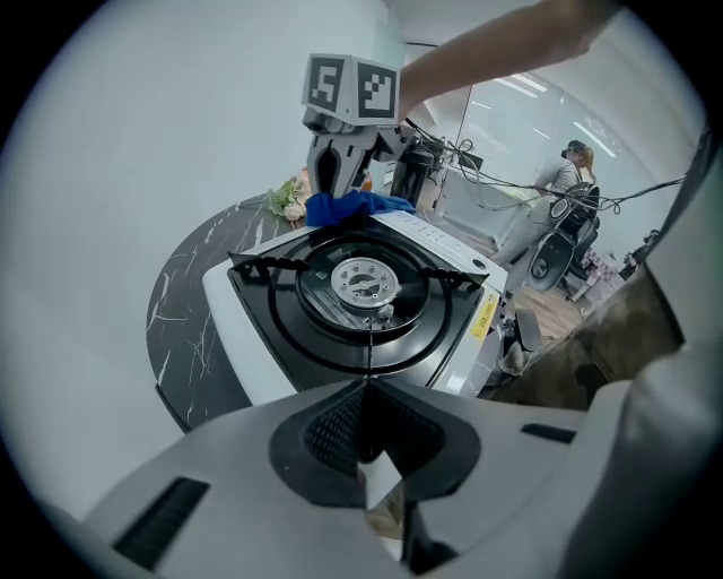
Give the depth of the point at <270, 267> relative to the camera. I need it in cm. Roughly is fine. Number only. 16
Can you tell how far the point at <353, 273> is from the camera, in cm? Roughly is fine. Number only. 18
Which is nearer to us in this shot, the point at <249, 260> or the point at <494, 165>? point at <249, 260>
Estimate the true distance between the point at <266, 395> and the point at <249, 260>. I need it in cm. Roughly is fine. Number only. 12
